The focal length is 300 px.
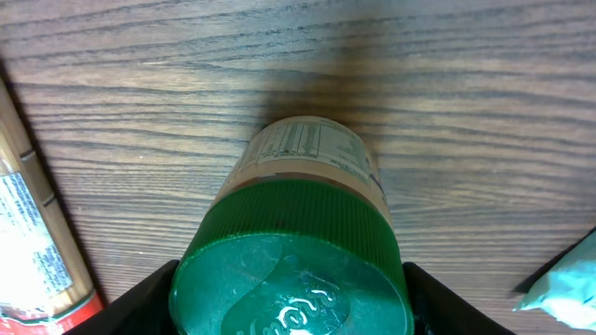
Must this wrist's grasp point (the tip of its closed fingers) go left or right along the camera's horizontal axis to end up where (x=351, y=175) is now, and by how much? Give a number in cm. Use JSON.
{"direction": "right", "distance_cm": 1.7}

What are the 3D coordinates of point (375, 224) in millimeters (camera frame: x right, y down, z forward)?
(21, 16, 80)

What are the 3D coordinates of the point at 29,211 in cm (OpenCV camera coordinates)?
(-14.3, 2.4, 16.1)

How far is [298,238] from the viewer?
0.066 m

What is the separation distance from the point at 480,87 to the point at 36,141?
0.728ft

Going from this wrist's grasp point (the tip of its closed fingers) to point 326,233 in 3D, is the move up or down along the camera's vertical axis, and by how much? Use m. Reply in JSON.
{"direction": "up", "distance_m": 0.020}

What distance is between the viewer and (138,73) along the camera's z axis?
139 millimetres

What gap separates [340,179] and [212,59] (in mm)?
84

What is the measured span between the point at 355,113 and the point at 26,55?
0.156 metres

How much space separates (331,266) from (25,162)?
0.173 metres

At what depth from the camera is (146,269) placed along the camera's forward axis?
20.0cm

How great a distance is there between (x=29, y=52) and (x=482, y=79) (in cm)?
20.3

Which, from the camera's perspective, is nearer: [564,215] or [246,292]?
[246,292]

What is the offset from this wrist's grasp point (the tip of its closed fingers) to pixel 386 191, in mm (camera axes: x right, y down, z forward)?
(46, -22, 58)

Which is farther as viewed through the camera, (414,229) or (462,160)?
(414,229)

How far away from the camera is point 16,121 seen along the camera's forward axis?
151 millimetres

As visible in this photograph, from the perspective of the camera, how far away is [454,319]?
61 millimetres

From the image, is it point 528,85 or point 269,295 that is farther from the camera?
point 528,85

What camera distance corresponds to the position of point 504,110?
0.128 metres

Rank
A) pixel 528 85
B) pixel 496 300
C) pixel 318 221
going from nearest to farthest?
1. pixel 318 221
2. pixel 528 85
3. pixel 496 300

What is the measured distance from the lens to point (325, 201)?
7.6 centimetres

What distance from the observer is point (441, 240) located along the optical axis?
0.533 feet

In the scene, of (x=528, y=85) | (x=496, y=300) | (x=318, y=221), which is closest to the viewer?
(x=318, y=221)

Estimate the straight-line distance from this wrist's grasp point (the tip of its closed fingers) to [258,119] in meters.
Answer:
0.076

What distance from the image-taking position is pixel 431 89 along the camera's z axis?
0.128 meters

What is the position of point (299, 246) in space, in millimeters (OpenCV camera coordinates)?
(1, 18, 67)
